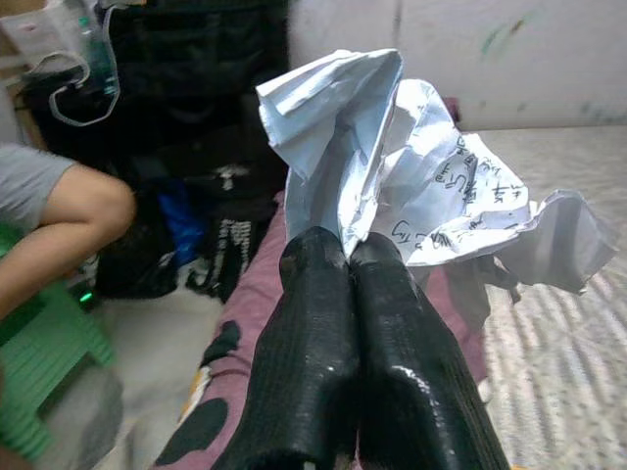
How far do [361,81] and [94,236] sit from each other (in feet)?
2.953

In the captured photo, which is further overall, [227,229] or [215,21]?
[227,229]

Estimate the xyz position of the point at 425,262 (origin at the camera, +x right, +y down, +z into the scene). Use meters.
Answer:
(0.036, 0.010, 0.128)

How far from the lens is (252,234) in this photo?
3.749 feet

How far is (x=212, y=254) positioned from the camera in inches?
47.20

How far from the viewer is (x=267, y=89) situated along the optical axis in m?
0.105

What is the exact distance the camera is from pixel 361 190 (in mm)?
101

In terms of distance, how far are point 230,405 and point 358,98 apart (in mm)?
463

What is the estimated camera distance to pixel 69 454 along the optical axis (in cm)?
92.1

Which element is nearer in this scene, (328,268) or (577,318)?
(328,268)

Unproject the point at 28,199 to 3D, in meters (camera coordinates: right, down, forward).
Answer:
(-0.592, -0.070, 0.829)

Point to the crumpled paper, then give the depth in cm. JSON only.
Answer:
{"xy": [421, 187], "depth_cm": 13.3}

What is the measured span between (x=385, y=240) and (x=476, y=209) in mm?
58

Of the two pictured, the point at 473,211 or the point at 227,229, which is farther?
the point at 227,229

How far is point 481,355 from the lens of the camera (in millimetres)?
521

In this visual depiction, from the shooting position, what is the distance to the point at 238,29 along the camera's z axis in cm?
91.0

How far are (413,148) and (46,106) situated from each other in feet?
4.134

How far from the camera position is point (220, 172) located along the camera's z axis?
1.154 meters
